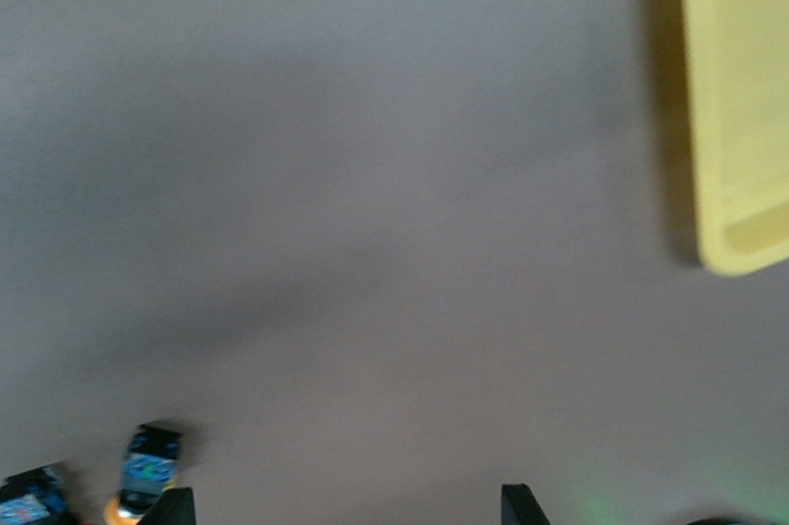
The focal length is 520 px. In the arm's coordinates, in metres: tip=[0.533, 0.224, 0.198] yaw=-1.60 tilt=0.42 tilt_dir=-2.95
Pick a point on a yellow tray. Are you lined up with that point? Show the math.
Yellow tray: pixel (746, 27)
Where the gripper would land: (331, 243)
Gap right in the image ≈ 0.249 m
Gap up in the image ≈ 0.122 m
Image right, in the arm's axes = (cos(yaw), sin(yaw)) = (cos(-1.60), sin(-1.60)) = (-0.029, -1.000)
Image up, in the arm's axes = (-sin(yaw), cos(yaw)) = (1.000, -0.029)
Move = gap right * image right + gap up * image up = 0.249 * (-0.029, -1.000) + 0.122 * (1.000, -0.029) = (0.115, -0.253) m
New position = tip + move = (0.533, 0.224) + (0.115, -0.253) = (0.648, -0.029) m
Distance to move = sqrt(0.115^2 + (-0.253)^2) = 0.278 m
Lined up (within 0.02 m)? 0.278 >= 0.02, so no
